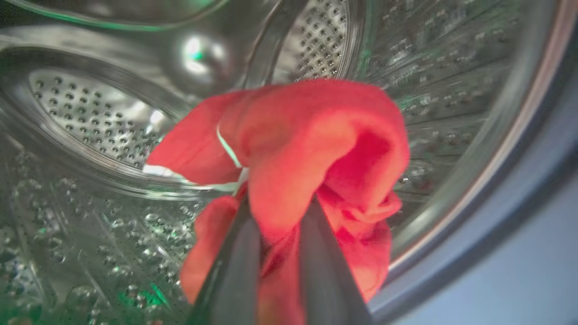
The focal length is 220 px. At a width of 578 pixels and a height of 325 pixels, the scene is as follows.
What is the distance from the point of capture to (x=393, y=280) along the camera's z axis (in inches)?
7.79

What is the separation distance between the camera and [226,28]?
0.300m

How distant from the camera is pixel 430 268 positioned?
0.595 ft

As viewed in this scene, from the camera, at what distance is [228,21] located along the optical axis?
29.9 centimetres

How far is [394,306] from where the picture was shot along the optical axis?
0.612 feet

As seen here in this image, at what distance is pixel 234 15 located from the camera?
295mm

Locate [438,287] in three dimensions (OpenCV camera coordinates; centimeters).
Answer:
(11.9, 10.3, 17.1)

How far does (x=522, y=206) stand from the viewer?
0.455 ft

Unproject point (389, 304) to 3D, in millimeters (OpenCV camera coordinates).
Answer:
(89, 128, 190)

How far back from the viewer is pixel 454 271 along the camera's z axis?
0.167 metres

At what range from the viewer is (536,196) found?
0.133 meters

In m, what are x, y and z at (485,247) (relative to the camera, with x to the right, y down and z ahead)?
(0.144, 0.066, 0.156)
